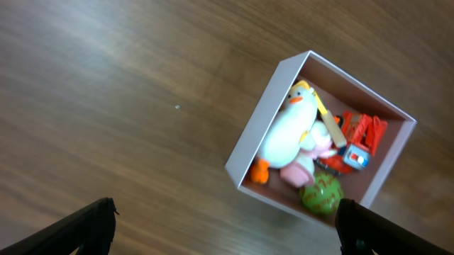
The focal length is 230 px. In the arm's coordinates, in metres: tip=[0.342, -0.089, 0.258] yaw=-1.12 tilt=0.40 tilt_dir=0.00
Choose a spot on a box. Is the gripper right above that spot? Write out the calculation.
Box: pixel (345, 95)
Spot straight below the gripper: (195, 132)
Offset right in the picture ≈ 0.234 m
Offset up in the picture ≈ 0.062 m
Picture right, in the arm's axes = (cos(yaw), sin(yaw)) = (cos(-1.12), sin(-1.12)) = (0.436, -0.900)
Picture up, in the arm's axes = (-sin(yaw), cos(yaw)) = (0.900, 0.436)
Move = offset right × picture right + offset up × picture up = 0.234 × (0.436, -0.900) + 0.062 × (0.900, 0.436) = (0.158, -0.184) m
Goal = tip + move = (0.342, -0.089) + (0.158, -0.184) = (0.500, -0.273) m
Distance to move = √(0.158² + (-0.184)²) = 0.243 m
Lined up (within 0.02 m)? 0.243 ≥ 0.02, so no
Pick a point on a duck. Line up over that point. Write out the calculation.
Duck: pixel (289, 129)
Spot straight below the gripper: (195, 132)
Offset right in the picture ≈ 0.124 m
Offset up in the picture ≈ 0.011 m
Picture right, in the arm's axes = (cos(yaw), sin(yaw)) = (cos(-1.12), sin(-1.12)) = (0.436, -0.900)
Picture up, in the arm's axes = (-sin(yaw), cos(yaw)) = (0.900, 0.436)
Move = offset right × picture right + offset up × picture up = 0.124 × (0.436, -0.900) + 0.011 × (0.900, 0.436) = (0.064, -0.107) m
Goal = tip + move = (0.342, -0.089) + (0.064, -0.107) = (0.406, -0.196) m
Distance to move = √(0.064² + (-0.107)²) = 0.125 m
Lined up to begin with (within 0.02 m)? 0.125 ≥ 0.02, so no
